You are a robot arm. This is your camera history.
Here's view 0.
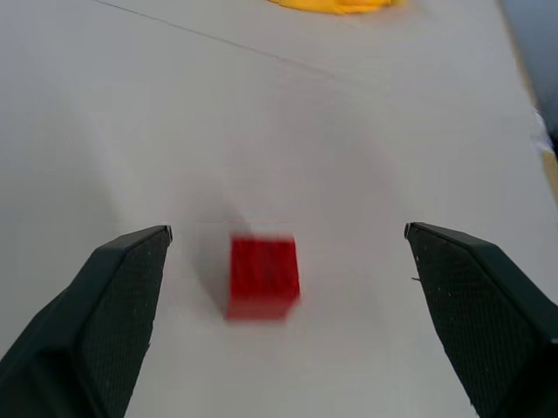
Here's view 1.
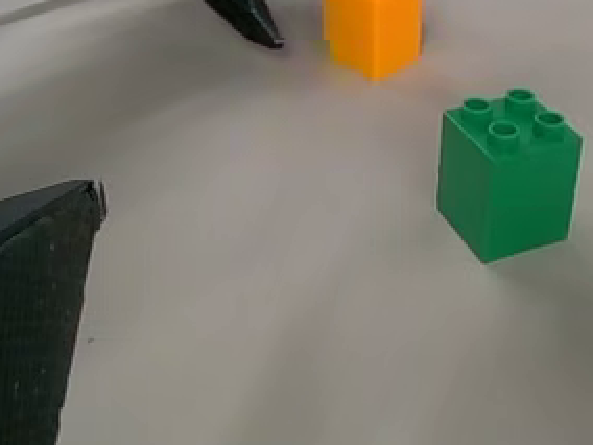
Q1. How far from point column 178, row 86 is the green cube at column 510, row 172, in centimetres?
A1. 16.4 cm.

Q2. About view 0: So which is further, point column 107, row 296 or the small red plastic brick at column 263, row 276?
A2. The small red plastic brick at column 263, row 276.

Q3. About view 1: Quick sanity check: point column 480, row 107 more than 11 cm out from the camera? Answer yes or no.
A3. Yes.

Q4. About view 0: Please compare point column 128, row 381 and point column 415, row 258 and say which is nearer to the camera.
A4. Point column 128, row 381.

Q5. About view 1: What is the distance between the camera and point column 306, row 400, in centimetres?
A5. 21.8 cm.

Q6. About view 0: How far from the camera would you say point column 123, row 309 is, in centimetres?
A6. 7.0 cm.

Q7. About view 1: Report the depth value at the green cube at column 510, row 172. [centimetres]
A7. 23.9 cm.

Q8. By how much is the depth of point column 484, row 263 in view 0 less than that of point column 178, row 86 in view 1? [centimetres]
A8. 28.0 cm.

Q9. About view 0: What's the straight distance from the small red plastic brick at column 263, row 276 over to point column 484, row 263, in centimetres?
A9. 9.4 cm.

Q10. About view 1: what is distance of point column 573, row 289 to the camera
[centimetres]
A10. 24.6 cm.

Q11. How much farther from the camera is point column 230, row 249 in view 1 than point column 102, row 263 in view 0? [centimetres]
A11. 19.5 cm.

